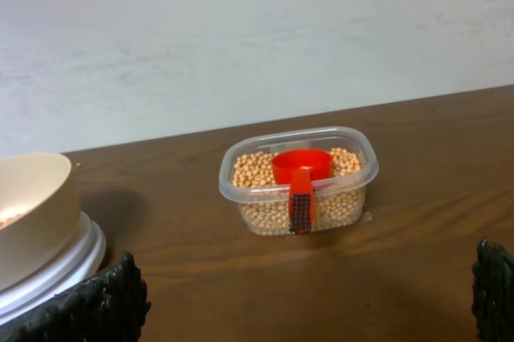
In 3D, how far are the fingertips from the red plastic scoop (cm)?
23.0
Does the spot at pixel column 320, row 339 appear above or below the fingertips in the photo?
below
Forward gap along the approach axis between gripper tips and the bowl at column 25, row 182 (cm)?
24.7
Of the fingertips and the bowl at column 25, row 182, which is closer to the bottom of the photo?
the fingertips
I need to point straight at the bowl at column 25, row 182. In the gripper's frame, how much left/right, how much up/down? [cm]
left by 30.2; down by 9.8
